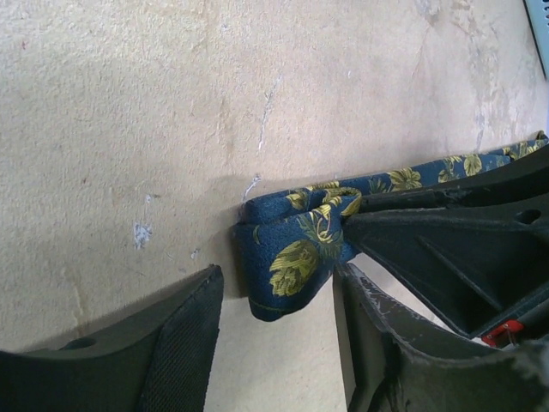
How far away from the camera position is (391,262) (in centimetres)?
17.5

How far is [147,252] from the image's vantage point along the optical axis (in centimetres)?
13.2

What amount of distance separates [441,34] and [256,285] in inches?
9.91

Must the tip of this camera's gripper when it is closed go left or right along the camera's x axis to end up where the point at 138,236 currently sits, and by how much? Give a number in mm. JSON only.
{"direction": "left", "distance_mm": 50}

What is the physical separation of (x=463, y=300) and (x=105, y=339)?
0.506ft

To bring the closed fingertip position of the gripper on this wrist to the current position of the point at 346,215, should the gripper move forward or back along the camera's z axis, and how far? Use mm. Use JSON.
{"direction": "forward", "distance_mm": 28}

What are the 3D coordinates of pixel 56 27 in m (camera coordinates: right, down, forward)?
(-0.060, -0.050, 0.107)

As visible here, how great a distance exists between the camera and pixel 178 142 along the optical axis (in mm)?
135

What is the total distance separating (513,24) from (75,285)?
1.651 feet

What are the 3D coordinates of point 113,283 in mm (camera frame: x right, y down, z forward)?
(-52, 26, 125)

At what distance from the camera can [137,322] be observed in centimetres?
9.2

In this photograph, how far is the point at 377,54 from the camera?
0.714ft

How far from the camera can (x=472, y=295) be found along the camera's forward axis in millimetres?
166

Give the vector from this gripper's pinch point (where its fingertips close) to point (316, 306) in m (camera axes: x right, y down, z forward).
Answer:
(0.020, 0.029, 0.052)

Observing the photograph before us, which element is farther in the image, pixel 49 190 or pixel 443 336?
pixel 49 190

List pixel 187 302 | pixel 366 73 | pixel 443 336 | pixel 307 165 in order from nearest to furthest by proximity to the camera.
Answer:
1. pixel 443 336
2. pixel 187 302
3. pixel 307 165
4. pixel 366 73

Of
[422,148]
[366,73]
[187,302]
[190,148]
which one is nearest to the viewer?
[187,302]

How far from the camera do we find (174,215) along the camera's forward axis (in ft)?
0.45

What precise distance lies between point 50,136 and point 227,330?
0.325 ft

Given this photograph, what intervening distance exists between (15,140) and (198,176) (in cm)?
5.7

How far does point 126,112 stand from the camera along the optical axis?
12.2cm

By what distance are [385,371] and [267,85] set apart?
124 millimetres

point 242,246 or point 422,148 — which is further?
point 422,148

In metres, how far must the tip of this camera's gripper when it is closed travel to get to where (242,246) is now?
0.02

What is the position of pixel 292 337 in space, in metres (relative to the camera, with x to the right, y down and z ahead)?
(0.009, 0.068, 0.189)

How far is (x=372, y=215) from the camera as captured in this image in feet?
0.56

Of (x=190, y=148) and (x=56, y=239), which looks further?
(x=190, y=148)
